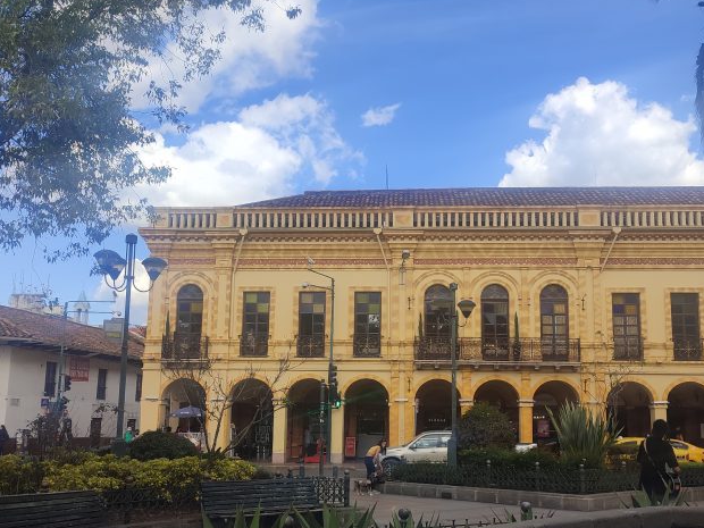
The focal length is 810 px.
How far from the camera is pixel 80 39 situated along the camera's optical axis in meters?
10.0

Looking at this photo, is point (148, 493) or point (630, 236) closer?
point (148, 493)

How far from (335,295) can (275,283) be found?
95.3 inches

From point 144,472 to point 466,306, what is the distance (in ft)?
36.2

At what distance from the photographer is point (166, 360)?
30.9m

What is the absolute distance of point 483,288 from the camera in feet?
103

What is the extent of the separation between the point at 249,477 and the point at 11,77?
6.98m

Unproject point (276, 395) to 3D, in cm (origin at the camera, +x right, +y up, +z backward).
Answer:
(-297, -521, -3187)

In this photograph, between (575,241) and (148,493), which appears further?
(575,241)

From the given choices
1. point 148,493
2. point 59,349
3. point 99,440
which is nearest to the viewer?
point 148,493

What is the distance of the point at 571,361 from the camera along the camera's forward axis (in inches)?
1186

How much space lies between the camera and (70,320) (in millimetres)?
45776

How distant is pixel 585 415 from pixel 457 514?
15.8 ft

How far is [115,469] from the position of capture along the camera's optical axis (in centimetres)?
1151

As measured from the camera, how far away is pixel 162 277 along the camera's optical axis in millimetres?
32014

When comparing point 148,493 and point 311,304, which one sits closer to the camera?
point 148,493

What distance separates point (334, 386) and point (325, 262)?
6.35 meters

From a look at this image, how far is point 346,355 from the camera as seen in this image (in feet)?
102

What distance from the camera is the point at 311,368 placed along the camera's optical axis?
31.1 m

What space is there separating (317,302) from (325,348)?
182 centimetres

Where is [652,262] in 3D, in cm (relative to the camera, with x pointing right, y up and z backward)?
(1151, 3, -3053)

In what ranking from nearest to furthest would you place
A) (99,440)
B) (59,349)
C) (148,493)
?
1. (148,493)
2. (99,440)
3. (59,349)

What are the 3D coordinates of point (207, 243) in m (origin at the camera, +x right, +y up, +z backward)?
(-5.68, 0.79, -32.02)
